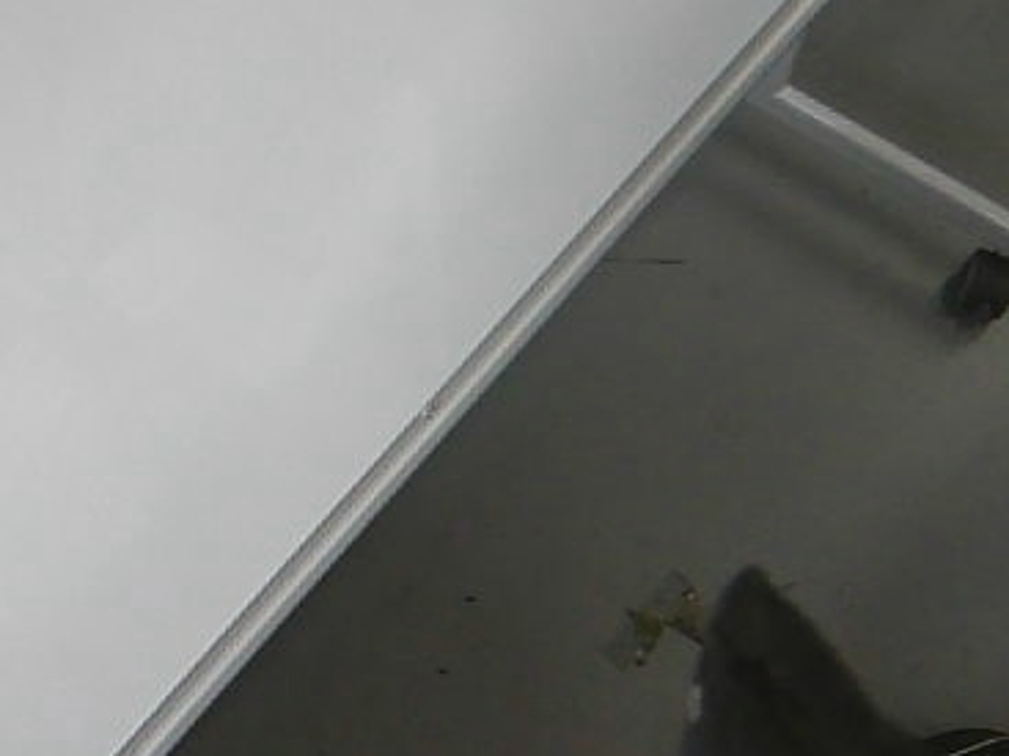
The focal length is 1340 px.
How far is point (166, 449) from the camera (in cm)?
44.7
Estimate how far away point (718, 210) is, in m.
1.30
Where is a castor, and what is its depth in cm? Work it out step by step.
Location: (988, 284)
Edges: (957, 322), (1006, 253)
Apparent span = √((1006 − 957)² + (322 − 253)²) = 85 px
True span ≈ 7.3 cm
Distance = focal length × true span / apparent span = 1340 × 7.3 / 85 = 115.1 cm
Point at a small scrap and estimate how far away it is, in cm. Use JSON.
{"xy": [658, 619], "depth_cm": 115.8}
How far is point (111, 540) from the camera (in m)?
0.45
